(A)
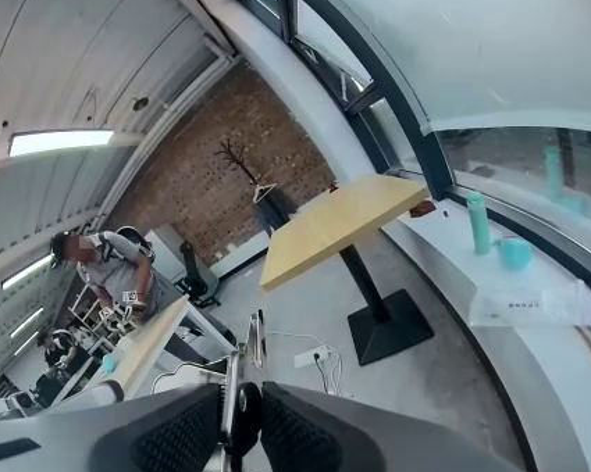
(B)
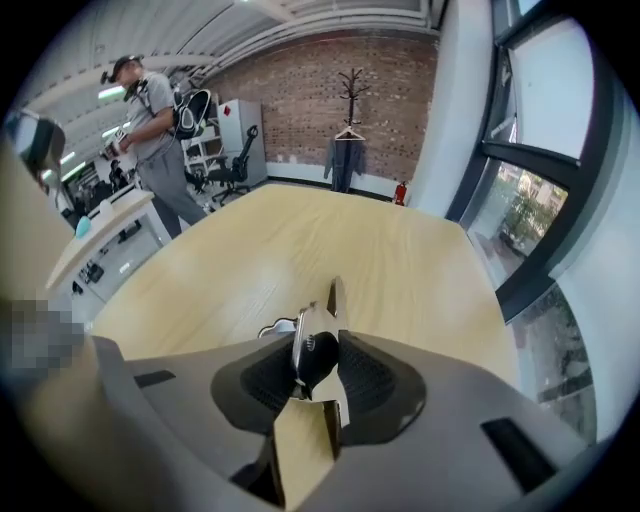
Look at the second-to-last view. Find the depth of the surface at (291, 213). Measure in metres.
2.98 m
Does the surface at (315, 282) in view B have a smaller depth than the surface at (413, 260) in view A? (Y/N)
Y
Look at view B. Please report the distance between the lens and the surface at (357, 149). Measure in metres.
1.82 m
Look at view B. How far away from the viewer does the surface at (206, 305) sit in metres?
0.16 m
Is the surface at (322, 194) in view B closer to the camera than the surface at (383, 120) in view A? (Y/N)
Y
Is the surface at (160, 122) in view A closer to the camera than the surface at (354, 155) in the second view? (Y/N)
N
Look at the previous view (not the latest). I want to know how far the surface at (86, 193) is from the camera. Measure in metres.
2.13 m
